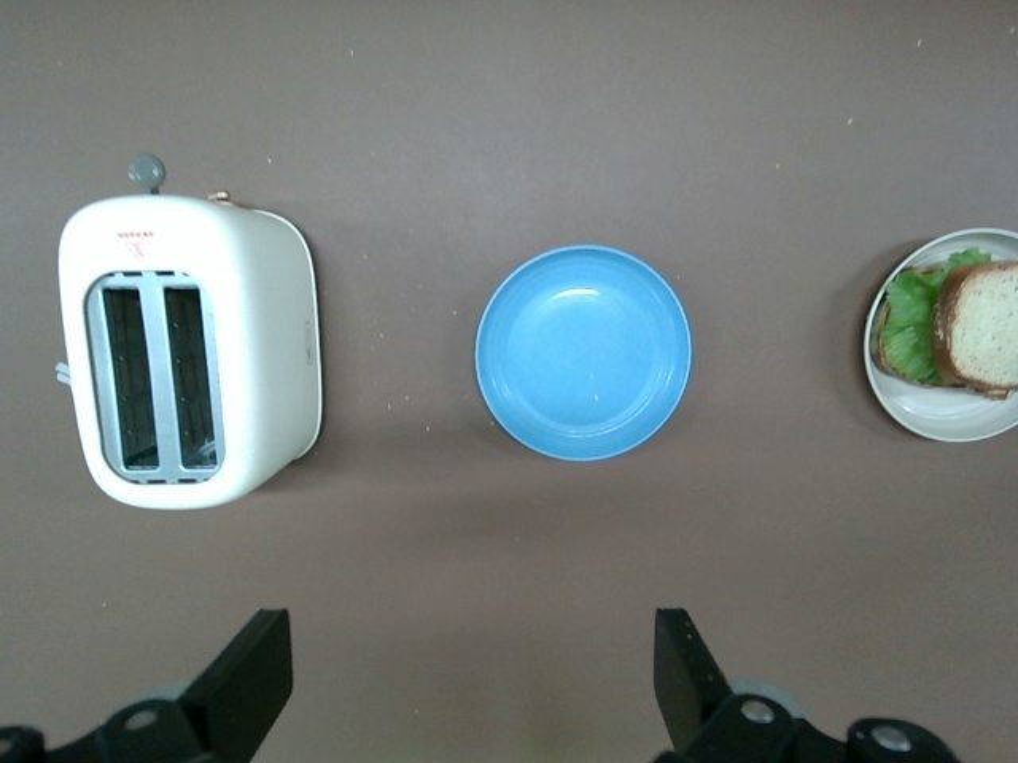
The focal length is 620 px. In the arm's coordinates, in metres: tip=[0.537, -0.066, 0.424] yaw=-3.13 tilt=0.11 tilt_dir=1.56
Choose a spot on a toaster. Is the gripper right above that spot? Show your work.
Toaster: at (188, 305)
Going straight down, the gripper lands at: (503, 365)
Error right in the image: about -0.219 m
Error up in the image: about 0.070 m
Image right, in the arm's axes = (cos(yaw), sin(yaw)) = (cos(-3.13), sin(-3.13)) = (-1.000, -0.012)
Image up, in the arm's axes = (-sin(yaw), cos(yaw)) = (0.012, -1.000)
Move = error right * image right + error up * image up = -0.219 * (-1.000, -0.012) + 0.070 * (0.012, -1.000) = (0.220, -0.067) m
Goal = tip + move = (0.537, -0.066) + (0.220, -0.067) = (0.757, -0.133) m
Length of the move = sqrt(0.220^2 + (-0.067)^2) = 0.230 m
Lined up (within 0.02 m)? 0.230 >= 0.02, so no
